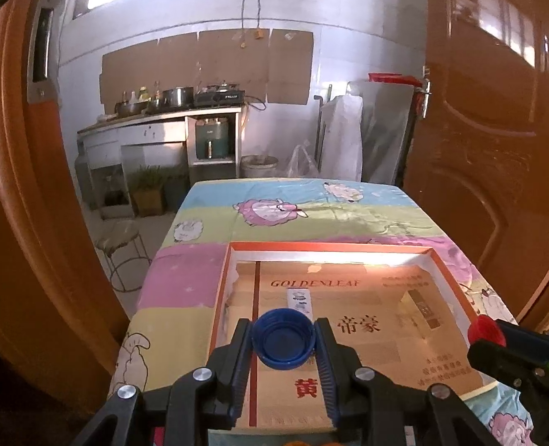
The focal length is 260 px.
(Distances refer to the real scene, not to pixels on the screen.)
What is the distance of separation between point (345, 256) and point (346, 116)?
3.928 ft

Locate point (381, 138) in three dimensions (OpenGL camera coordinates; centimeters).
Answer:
(67.2, 55.7, -146.3)

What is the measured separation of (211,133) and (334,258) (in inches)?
59.91

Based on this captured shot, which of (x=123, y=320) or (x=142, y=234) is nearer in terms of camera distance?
(x=123, y=320)

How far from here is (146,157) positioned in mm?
1700

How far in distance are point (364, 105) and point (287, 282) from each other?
73.99 inches

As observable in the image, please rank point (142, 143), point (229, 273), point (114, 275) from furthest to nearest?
1. point (142, 143)
2. point (114, 275)
3. point (229, 273)

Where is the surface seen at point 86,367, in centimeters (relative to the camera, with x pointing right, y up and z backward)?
(-17.5, -12.2, -15.5)

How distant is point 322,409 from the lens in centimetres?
16.9

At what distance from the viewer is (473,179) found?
62.4cm

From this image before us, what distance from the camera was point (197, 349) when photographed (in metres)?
0.220

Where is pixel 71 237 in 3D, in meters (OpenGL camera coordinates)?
(-0.171, -0.005, -0.165)

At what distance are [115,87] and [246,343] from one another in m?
2.423

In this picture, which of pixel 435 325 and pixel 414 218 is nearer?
pixel 435 325

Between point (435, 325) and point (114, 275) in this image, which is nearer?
point (435, 325)

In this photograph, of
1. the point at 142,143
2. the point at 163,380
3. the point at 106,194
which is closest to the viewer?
the point at 163,380

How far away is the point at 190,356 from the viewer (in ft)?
0.694

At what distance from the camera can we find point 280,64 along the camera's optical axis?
1.741 meters

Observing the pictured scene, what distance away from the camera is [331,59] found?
1730mm

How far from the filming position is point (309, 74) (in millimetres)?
1794

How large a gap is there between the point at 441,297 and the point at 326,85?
78.99 inches

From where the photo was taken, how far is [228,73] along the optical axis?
174.5 cm

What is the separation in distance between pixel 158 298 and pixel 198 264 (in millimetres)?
76
